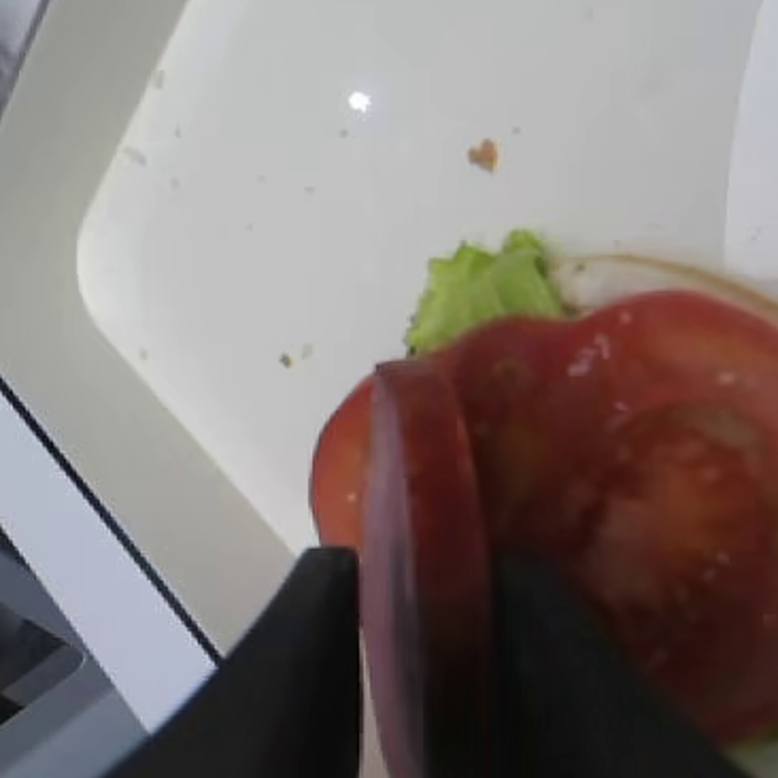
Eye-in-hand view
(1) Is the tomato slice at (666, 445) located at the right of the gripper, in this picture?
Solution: Yes.
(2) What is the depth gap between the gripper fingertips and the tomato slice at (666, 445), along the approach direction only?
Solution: 2.6 cm.
